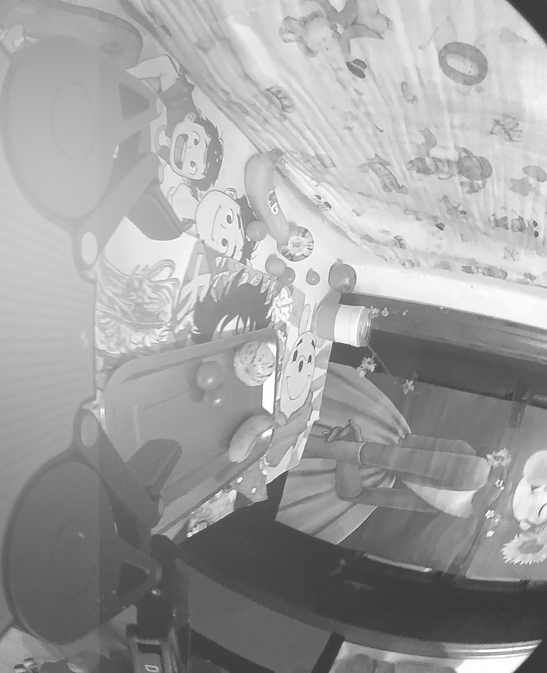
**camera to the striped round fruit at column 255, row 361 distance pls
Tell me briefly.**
The depth is 37.1 centimeters.

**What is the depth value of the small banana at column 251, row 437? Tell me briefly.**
The camera is 41.5 centimeters from the small banana at column 251, row 437.

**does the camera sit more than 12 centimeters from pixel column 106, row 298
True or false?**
true

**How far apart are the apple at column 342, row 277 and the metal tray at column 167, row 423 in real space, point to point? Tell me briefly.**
I'd say 49.0 centimeters.

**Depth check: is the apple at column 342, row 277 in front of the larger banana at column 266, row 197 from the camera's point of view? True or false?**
false

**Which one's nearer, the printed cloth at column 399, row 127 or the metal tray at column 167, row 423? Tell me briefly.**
That would be the printed cloth.

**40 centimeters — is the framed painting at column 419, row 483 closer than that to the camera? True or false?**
false

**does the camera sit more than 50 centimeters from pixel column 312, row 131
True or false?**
false

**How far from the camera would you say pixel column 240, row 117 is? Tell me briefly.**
About 24.7 centimeters.

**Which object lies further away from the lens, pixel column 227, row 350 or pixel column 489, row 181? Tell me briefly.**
Pixel column 227, row 350 is the more distant one.

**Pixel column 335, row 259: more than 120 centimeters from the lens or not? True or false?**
false

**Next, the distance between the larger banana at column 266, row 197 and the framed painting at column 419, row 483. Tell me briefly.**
I get 88.6 centimeters.

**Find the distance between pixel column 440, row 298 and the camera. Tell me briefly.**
61.7 centimeters.

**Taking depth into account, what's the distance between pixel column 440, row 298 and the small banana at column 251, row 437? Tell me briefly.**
I'd say 52.3 centimeters.

